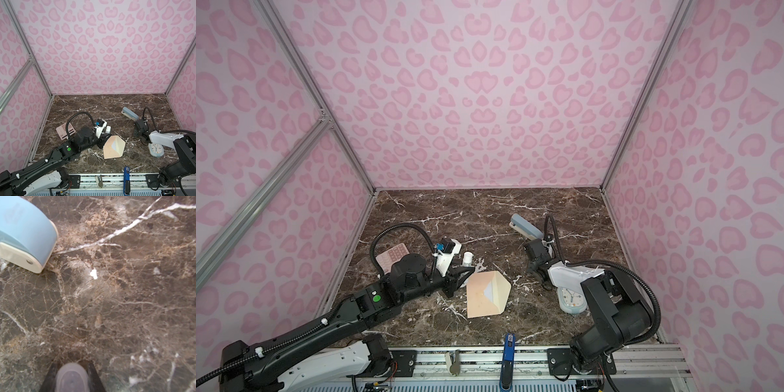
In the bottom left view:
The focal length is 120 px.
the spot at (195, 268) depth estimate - 6 inches.
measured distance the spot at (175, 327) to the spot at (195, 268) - 3 inches.
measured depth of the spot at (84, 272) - 5 inches.
